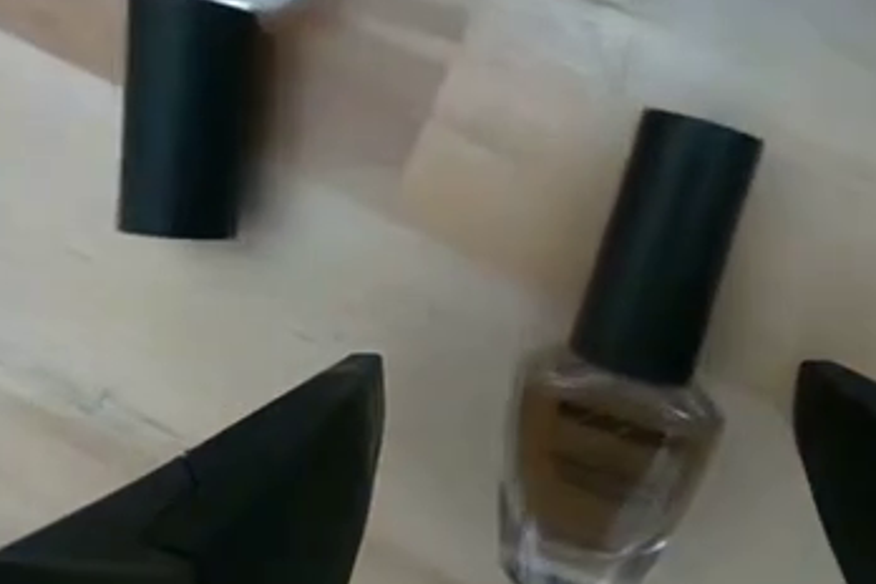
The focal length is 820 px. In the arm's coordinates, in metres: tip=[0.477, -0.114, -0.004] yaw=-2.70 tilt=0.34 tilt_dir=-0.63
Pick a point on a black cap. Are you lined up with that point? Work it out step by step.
Black cap: at (690, 172)
Spot straight below the gripper: (594, 393)
Error right in the image ≈ 0.011 m
Error up in the image ≈ 0.029 m
Image right, in the arm's axes = (cos(yaw), sin(yaw)) = (cos(-2.70), sin(-2.70)) = (-0.904, -0.427)
Image up, in the arm's axes = (-sin(yaw), cos(yaw)) = (0.427, -0.904)
Move = error right · image right + error up · image up = 0.011 · (-0.904, -0.427) + 0.029 · (0.427, -0.904) = (0.002, -0.031) m
New position = tip + move = (0.477, -0.114) + (0.002, -0.031) = (0.479, -0.145) m
Length of the move = √(0.002² + (-0.031)²) = 0.031 m
Lined up (within 0.02 m)? 0.031 ≥ 0.02, so no
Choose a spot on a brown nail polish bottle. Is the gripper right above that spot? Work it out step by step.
Brown nail polish bottle: at (610, 416)
Spot straight below the gripper: (594, 393)
Error right in the image ≈ 0.003 m
Error up in the image ≈ 0.000 m
Image right, in the arm's axes = (cos(yaw), sin(yaw)) = (cos(-2.70), sin(-2.70)) = (-0.904, -0.427)
Image up, in the arm's axes = (-sin(yaw), cos(yaw)) = (0.427, -0.904)
Move = error right · image right + error up · image up = 0.003 · (-0.904, -0.427) + 0.000 · (0.427, -0.904) = (-0.003, -0.001) m
New position = tip + move = (0.477, -0.114) + (-0.003, -0.001) = (0.474, -0.115) m
Length of the move = √((-0.003)² + (-0.001)²) = 0.003 m
Lined up (within 0.02 m)? 0.003 < 0.02, so yes
